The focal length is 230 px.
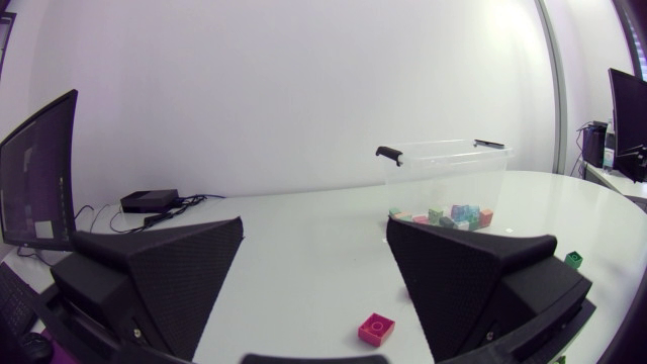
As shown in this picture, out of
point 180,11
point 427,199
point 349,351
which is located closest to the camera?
point 349,351

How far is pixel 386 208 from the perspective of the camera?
590 millimetres

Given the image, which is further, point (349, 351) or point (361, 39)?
point (361, 39)

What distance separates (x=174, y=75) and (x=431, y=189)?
0.909 m

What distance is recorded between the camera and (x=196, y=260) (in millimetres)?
64

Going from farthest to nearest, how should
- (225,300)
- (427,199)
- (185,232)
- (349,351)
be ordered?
1. (427,199)
2. (225,300)
3. (349,351)
4. (185,232)

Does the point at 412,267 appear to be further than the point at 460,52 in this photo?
No

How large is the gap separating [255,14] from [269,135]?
0.457 meters

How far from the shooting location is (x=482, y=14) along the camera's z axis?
0.669 meters

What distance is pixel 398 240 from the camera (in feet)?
0.301

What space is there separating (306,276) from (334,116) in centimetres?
55.0

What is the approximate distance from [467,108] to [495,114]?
186 mm

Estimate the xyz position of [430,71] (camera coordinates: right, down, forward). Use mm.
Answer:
(438, -354, 735)

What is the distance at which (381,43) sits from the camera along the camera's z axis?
71.4cm

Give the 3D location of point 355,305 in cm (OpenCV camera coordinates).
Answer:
(5.7, 19.5, 27.2)

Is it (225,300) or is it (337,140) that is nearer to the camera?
(225,300)

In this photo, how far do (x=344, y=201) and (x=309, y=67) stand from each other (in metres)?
0.458

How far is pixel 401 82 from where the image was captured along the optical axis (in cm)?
74.5

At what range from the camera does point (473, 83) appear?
74.2 cm

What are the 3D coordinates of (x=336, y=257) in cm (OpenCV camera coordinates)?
(4.1, 17.2, 40.1)

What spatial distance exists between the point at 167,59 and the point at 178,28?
0.132 m

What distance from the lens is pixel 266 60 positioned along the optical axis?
72.1 centimetres

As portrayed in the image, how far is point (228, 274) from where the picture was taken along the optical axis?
361mm
